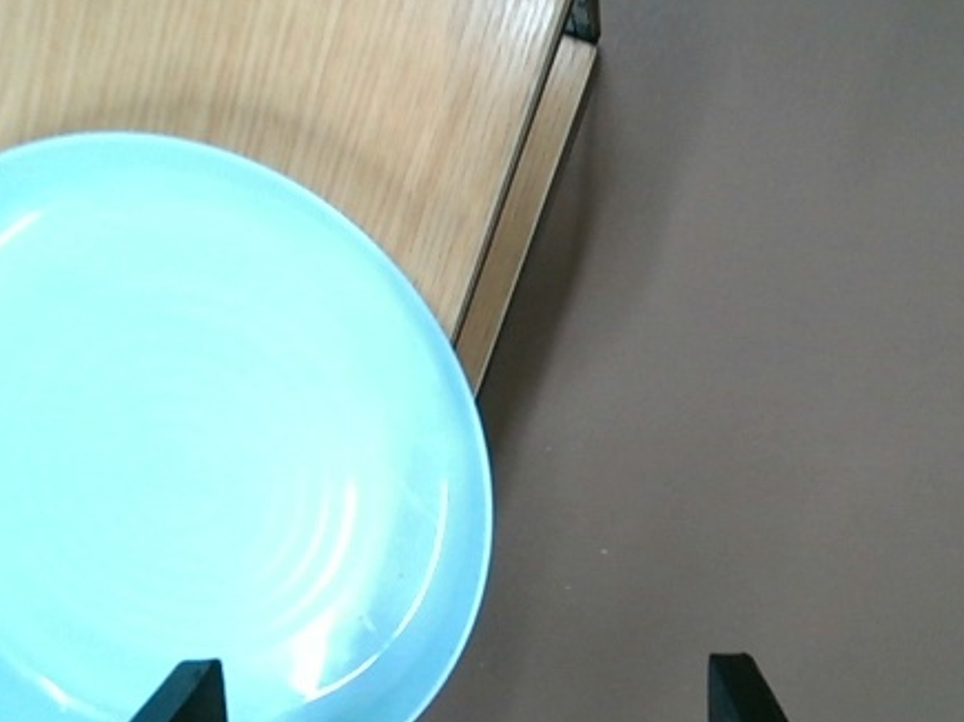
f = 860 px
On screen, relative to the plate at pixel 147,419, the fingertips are lower.
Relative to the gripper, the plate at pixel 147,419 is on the left.
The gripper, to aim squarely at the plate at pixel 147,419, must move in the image up.
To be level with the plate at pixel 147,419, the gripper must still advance 2.7 in.
